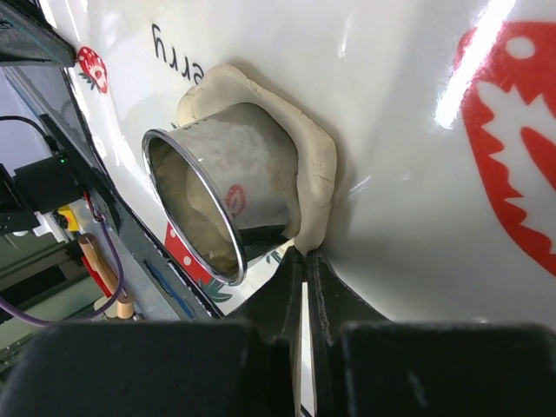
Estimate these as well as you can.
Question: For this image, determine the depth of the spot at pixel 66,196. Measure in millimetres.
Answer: Maybe 490 millimetres.

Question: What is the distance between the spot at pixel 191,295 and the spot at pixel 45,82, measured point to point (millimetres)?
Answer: 296 millimetres or so.

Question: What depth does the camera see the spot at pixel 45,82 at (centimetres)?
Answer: It's about 44.3 centimetres away.

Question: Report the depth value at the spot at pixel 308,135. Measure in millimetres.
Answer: Estimated at 111 millimetres.

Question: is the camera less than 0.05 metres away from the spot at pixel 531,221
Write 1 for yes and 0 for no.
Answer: 0

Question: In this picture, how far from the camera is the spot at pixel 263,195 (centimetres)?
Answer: The spot at pixel 263,195 sits about 11.8 centimetres away.

